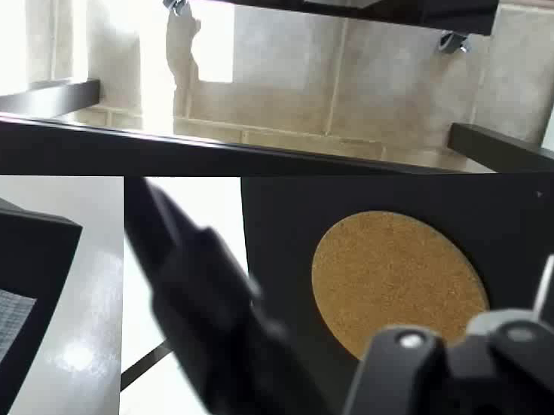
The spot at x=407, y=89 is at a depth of 124.0 centimeters.
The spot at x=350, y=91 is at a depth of 123.2 centimeters.
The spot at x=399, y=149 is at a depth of 127.6 centimeters.
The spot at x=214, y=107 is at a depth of 122.8 centimeters.
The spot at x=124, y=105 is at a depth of 122.3 centimeters.
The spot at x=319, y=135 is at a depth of 125.6 centimeters.
